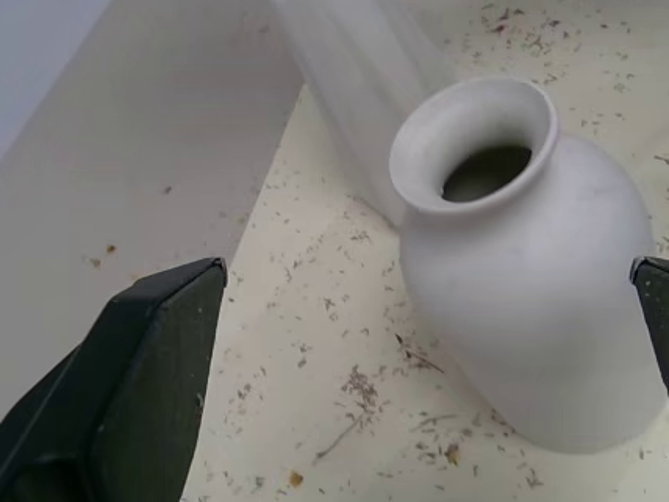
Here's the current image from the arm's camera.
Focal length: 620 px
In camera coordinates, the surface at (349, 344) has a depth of 31 cm.
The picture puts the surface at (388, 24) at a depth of 27 cm.
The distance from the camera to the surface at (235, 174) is 44 cm.
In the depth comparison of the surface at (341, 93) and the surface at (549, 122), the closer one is the surface at (549, 122).
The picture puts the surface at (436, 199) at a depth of 16 cm.
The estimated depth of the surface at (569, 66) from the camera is 34 cm.
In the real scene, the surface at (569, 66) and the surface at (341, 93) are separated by 15 cm, point to point.
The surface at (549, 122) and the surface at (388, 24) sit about 14 cm from each other.
